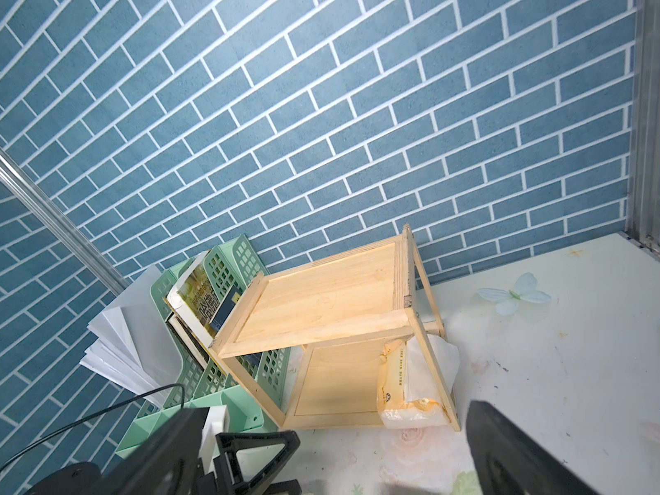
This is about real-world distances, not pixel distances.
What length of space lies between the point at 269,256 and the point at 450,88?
0.51 m

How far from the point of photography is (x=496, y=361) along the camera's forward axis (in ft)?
1.49

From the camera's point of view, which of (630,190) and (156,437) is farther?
(630,190)

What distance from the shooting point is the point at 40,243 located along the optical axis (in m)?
0.68

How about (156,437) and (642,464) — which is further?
(642,464)

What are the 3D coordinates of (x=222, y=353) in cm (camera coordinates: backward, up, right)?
(-41.4, -15.0, -16.2)

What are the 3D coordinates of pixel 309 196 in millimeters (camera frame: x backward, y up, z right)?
(-622, 105, -46)

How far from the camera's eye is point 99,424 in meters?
0.67

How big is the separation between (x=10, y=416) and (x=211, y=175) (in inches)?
24.08

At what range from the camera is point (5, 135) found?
0.64 metres

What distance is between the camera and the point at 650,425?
12.66 inches

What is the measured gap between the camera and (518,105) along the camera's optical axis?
49.2 cm

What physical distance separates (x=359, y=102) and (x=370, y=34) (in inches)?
3.74

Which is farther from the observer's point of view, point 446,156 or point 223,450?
point 446,156

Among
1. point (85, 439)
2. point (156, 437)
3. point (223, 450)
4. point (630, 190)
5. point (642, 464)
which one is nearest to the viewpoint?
point (156, 437)

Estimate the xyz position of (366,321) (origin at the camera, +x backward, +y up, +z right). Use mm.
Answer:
(-333, -84, 44)

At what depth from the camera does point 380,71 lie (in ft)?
1.62

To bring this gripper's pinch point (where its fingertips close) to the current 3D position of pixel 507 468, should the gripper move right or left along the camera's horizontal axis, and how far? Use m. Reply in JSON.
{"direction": "right", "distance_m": 0.047}

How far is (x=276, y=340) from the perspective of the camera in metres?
0.38

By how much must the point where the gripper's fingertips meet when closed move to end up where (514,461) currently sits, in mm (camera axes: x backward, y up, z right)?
(24, 3, 47)

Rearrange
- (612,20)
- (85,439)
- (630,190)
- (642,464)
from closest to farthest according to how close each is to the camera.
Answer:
(642,464), (612,20), (630,190), (85,439)

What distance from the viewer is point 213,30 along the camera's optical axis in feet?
1.62

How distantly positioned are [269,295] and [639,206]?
2.295 ft

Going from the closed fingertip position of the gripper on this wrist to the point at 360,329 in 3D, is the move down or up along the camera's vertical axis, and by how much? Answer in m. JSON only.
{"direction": "down", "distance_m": 0.038}

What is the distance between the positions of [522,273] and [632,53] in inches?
14.21

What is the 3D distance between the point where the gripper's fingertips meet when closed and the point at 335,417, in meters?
0.44

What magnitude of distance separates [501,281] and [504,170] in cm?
20.8
